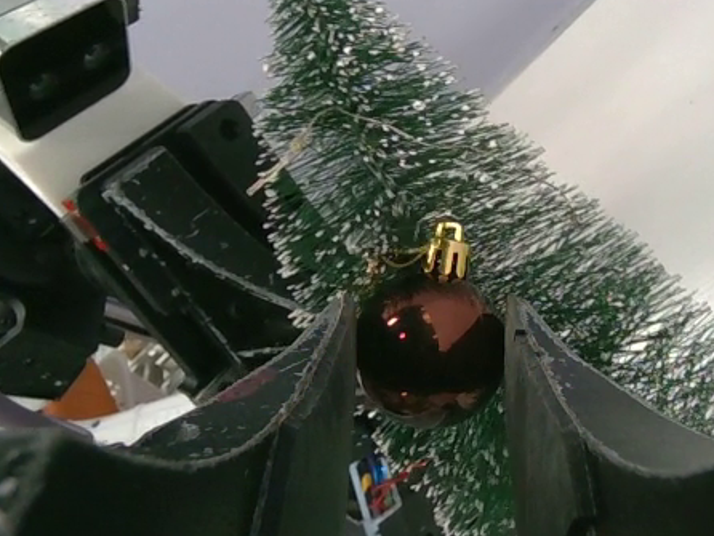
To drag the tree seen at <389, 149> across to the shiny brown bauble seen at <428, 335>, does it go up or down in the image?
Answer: down
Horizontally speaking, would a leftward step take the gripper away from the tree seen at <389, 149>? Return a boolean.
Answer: false
